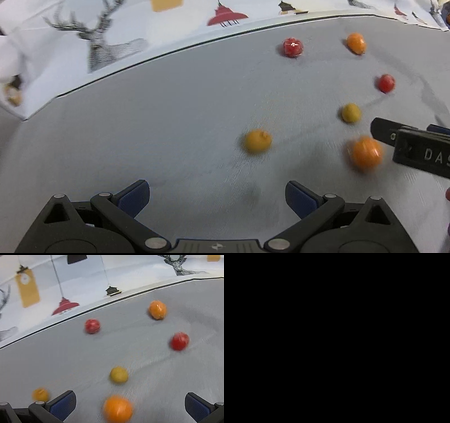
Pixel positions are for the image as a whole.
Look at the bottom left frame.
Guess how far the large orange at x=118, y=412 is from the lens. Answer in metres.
About 0.193 m

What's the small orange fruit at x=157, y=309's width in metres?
About 0.039 m

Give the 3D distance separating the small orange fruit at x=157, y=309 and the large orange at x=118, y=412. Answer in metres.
About 0.216 m

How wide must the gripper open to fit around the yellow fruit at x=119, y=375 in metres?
About 0.029 m

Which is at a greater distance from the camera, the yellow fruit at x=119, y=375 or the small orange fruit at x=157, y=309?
The small orange fruit

